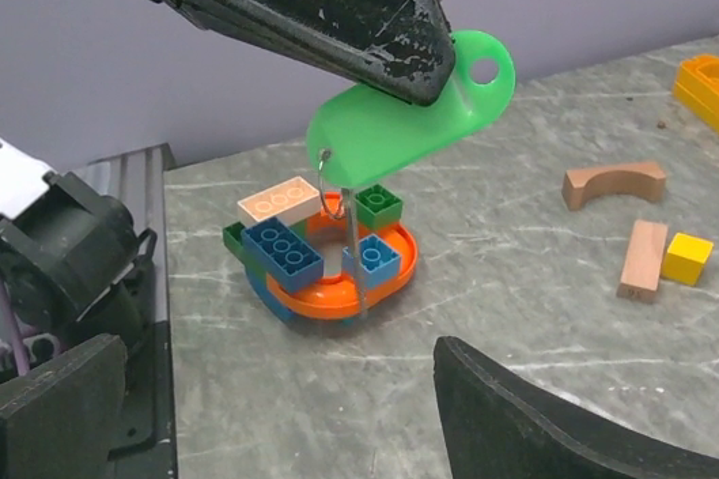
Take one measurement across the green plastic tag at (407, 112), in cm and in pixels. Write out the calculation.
Actual span ≈ 4.8 cm
Opposite edges: (313, 162), (510, 58)
Apparent span = √((510 - 313)² + (162 - 58)²) = 223 px
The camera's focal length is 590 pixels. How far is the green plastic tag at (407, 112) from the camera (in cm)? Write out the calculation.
Distance = focal length × actual span / apparent span = 590 × 4.8 / 223 = 12.7 cm
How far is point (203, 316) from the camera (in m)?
0.50
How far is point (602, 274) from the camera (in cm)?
45.7
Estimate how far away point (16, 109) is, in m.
0.64
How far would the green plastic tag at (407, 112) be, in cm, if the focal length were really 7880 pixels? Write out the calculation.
Distance = focal length × actual span / apparent span = 7880 × 4.8 / 223 = 169.6 cm
